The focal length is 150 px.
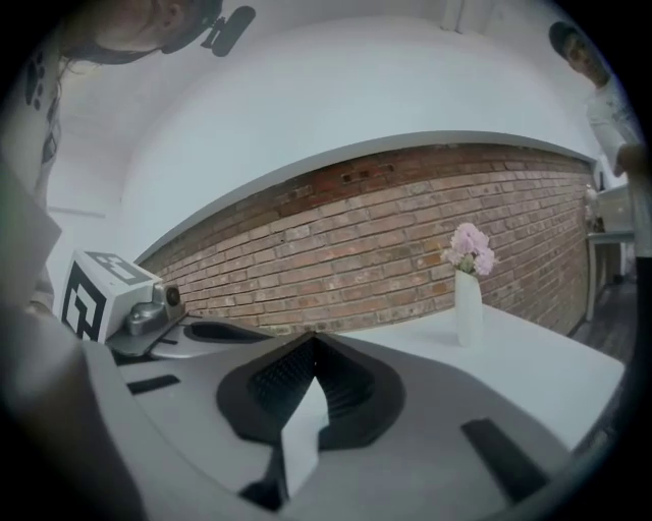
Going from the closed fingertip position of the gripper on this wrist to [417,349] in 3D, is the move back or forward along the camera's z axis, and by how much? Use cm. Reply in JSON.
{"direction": "forward", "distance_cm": 24.9}

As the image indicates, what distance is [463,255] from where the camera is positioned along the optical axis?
0.264m

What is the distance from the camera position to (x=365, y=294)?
0.579 metres

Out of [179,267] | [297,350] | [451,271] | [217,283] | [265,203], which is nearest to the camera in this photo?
[297,350]

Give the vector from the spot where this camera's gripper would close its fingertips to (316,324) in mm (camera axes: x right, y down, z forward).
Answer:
(-6, 218, 516)

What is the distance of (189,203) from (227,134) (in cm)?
38.2

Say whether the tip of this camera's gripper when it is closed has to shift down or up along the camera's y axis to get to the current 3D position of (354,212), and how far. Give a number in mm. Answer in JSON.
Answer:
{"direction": "up", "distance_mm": 245}

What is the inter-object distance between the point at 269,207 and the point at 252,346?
0.682m

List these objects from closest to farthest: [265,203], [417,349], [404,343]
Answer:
[417,349] → [404,343] → [265,203]

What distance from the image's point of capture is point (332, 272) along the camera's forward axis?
1.991 feet

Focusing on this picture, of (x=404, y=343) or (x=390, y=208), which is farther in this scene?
(x=390, y=208)

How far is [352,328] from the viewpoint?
588 millimetres

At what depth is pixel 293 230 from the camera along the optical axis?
641mm

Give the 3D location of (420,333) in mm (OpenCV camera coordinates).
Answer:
(333, 241, 426)

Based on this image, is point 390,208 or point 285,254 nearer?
point 390,208

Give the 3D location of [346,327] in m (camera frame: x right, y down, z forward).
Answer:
(0.112, 0.274, 0.594)

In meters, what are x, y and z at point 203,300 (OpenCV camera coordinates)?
(-0.690, 0.241, 0.771)

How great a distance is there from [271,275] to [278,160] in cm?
47.3

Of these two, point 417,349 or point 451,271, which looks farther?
point 451,271

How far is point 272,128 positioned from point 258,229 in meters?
0.447

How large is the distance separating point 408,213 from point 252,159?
657 millimetres

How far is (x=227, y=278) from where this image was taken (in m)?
0.722

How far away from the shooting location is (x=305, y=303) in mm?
633

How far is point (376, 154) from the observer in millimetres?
557

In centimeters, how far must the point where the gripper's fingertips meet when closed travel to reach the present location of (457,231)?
40.3

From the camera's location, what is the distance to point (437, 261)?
0.514m

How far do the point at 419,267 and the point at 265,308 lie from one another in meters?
0.682
